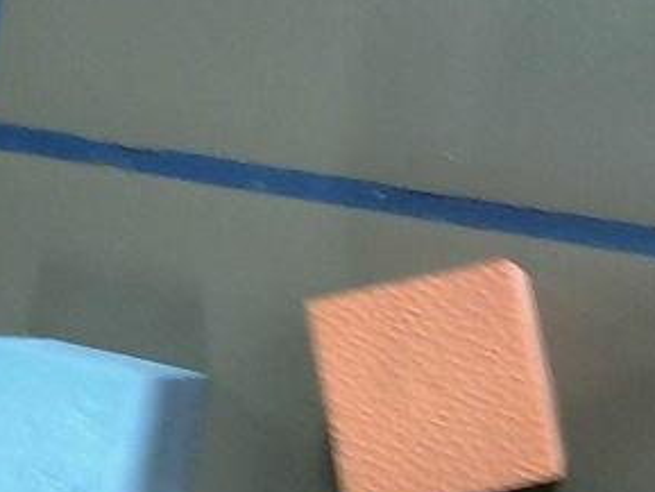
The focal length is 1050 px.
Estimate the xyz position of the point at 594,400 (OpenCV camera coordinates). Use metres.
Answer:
(0.086, 0.050, 0.331)

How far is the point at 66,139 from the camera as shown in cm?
38.5

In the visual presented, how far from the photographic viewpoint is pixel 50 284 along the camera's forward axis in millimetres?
382

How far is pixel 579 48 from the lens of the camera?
0.343 metres

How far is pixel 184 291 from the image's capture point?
36.9 centimetres

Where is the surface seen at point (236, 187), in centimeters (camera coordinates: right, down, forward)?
(-3.1, -2.0, 36.8)

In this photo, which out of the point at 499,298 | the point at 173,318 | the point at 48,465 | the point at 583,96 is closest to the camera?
the point at 499,298

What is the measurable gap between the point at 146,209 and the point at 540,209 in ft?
0.450

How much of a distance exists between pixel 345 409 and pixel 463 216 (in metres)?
0.089

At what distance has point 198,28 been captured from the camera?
1.237ft

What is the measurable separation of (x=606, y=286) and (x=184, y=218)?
14.6 cm

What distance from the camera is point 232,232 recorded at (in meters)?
0.367

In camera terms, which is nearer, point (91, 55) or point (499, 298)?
point (499, 298)

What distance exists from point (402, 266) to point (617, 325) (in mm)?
74

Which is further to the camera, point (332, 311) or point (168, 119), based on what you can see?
point (168, 119)

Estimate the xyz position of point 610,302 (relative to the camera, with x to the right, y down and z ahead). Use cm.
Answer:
(9.2, 1.8, 33.2)

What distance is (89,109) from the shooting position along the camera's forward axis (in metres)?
0.384

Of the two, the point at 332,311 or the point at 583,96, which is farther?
the point at 583,96

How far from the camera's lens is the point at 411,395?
0.286m

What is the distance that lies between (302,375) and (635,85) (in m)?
0.147

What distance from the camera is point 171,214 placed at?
37.3 centimetres

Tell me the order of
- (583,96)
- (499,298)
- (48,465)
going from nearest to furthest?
1. (499,298)
2. (48,465)
3. (583,96)

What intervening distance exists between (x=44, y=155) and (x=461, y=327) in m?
0.179
